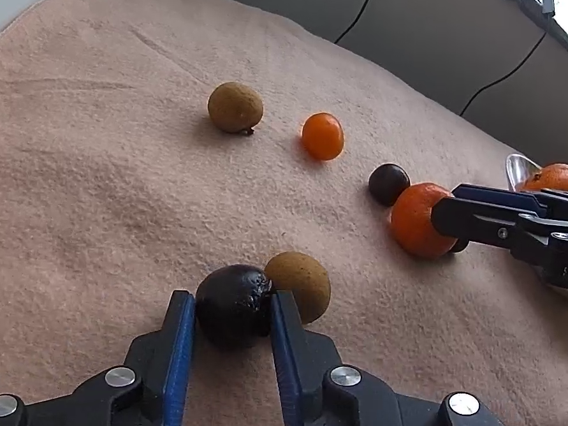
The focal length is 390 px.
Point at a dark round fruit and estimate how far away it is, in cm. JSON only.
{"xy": [231, 300], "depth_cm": 11.7}
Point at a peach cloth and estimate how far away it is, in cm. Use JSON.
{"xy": [25, 222], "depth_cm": 12.6}
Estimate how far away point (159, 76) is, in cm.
21.6
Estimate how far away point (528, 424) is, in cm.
14.3
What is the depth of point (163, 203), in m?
0.155
